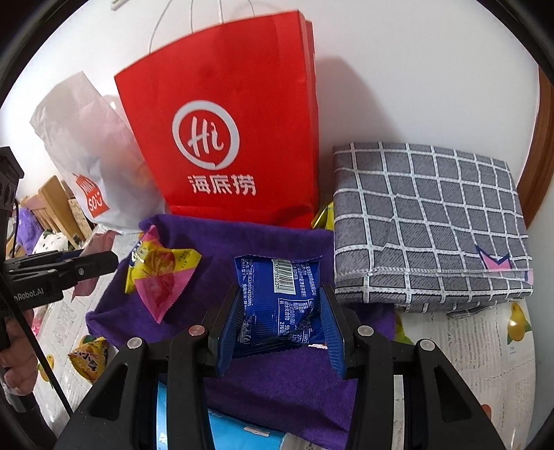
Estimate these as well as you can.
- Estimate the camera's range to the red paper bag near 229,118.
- Looks like 0.177 m.
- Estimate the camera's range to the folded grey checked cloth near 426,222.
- Looks like 0.208 m.
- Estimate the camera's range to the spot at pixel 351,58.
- Looks like 0.202 m.
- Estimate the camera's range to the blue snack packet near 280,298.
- Looks like 0.107 m.
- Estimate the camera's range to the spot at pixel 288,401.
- Looks like 0.148 m.
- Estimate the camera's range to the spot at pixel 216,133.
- Looks like 0.190 m.
